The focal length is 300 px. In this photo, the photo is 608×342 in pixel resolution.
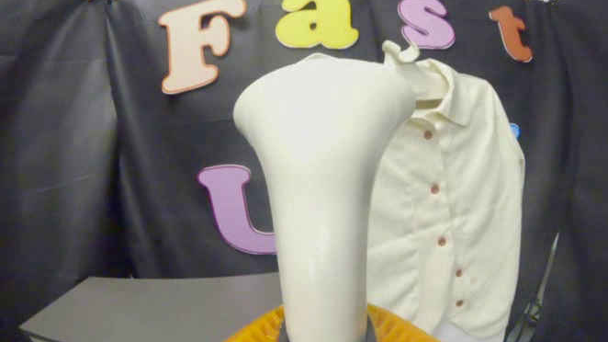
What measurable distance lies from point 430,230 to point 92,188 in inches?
28.96

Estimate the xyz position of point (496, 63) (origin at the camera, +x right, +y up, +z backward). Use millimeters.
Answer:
(614, 409, -773)

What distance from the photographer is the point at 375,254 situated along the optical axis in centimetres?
42.5

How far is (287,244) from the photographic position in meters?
0.112

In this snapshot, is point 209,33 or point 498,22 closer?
point 209,33

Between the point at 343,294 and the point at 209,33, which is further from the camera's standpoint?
the point at 209,33

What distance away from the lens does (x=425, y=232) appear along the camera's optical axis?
43.4 cm

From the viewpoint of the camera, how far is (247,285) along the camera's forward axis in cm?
52.2

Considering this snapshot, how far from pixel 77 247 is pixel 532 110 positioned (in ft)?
4.632

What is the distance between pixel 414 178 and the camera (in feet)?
1.442

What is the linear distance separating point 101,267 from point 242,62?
69.7 cm

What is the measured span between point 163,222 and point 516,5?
1.496 m

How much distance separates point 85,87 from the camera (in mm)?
617

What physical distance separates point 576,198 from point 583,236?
0.176 m

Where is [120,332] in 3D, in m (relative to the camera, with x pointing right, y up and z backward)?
(-0.296, -0.283, -0.338)

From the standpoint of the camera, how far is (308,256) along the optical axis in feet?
0.348

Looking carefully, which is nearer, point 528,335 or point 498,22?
point 498,22

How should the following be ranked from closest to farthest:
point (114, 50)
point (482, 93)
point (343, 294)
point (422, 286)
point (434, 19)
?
point (343, 294), point (422, 286), point (482, 93), point (114, 50), point (434, 19)

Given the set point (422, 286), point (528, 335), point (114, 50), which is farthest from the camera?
point (528, 335)

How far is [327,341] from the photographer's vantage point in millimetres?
97

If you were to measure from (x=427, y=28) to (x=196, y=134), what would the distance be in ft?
2.457

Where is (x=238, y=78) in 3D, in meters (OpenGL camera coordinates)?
(-0.171, 0.271, -0.727)

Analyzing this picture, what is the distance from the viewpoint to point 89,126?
24.16 inches
